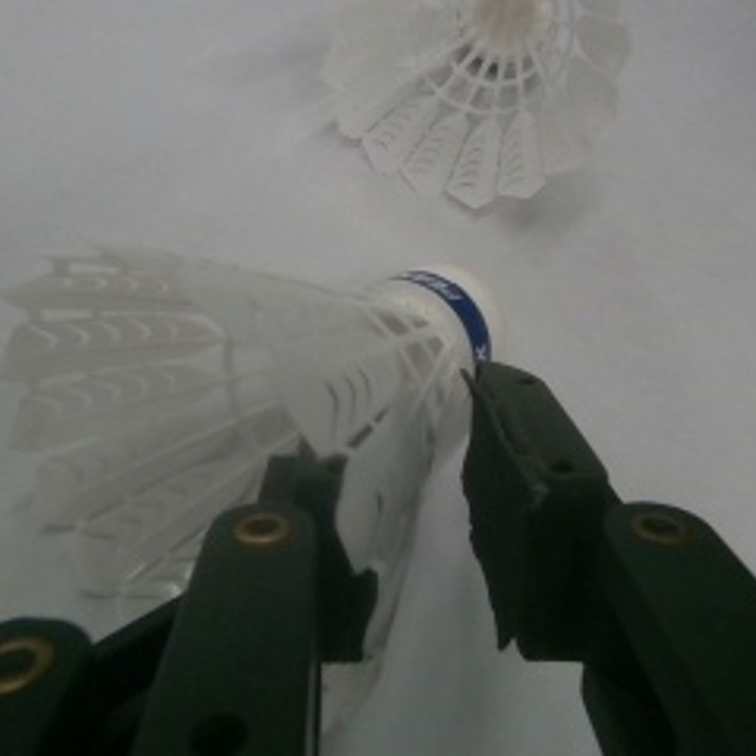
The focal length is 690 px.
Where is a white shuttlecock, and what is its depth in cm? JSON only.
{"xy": [470, 80], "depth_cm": 19.2}
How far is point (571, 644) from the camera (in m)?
0.074
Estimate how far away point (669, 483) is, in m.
0.141
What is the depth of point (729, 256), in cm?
18.4
